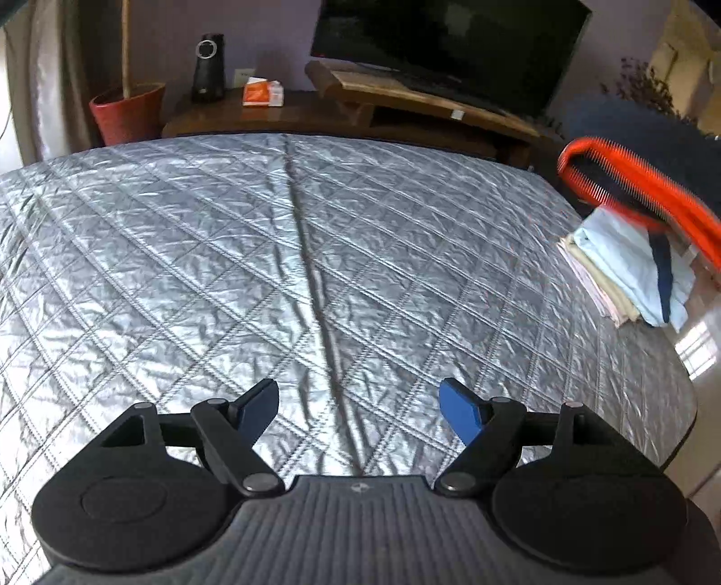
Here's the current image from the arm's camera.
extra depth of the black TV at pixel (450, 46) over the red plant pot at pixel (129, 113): 23.9 centimeters.
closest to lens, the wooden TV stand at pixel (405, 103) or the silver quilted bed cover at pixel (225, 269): The silver quilted bed cover.
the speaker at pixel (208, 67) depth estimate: 80.2 centimeters.
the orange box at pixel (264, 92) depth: 89.8 centimeters.
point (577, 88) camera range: 128.7 centimeters.
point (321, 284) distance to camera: 31.7 centimeters.
